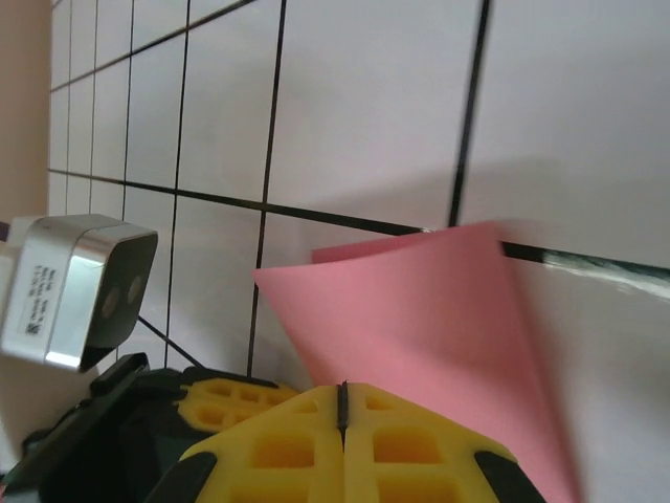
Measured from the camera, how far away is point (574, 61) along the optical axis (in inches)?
4.00

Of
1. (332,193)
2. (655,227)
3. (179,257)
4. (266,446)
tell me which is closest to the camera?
(266,446)

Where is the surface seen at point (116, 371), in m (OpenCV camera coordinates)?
(-0.092, 0.049, 0.174)

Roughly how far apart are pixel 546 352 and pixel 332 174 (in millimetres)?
98

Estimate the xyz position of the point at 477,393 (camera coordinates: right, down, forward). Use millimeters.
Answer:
(42, 40, 121)

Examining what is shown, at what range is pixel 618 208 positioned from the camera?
9.6 centimetres

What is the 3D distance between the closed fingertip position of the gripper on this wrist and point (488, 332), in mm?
51

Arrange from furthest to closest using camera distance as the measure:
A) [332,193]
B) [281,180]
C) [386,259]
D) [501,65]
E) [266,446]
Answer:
[281,180], [332,193], [386,259], [501,65], [266,446]

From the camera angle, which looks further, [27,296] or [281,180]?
[281,180]

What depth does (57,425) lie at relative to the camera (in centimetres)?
13.6

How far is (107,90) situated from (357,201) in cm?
32.4

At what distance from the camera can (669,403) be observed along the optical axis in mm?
90

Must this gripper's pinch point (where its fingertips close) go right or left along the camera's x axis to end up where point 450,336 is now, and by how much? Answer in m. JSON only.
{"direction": "right", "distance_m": 0.033}

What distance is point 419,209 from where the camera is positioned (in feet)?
0.442

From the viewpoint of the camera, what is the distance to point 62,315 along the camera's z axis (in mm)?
117

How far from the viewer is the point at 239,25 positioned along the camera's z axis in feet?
0.687

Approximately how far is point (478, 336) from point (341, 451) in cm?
7.1

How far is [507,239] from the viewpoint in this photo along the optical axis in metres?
0.114

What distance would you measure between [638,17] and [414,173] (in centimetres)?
6.6

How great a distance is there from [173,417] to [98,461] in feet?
0.077

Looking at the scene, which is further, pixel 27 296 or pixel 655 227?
pixel 27 296

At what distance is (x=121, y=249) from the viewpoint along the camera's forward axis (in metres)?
0.122

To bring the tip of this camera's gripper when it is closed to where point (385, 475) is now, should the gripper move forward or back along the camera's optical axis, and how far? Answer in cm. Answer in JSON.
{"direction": "back", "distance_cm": 3.6}

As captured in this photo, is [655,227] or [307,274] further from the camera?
[307,274]

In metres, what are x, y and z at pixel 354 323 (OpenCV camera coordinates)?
(0.007, 0.025, 0.153)

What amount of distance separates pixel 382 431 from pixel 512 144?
0.085 m

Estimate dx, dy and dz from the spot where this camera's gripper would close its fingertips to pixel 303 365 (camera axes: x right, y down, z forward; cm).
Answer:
(-1.6, 1.3, 8.5)
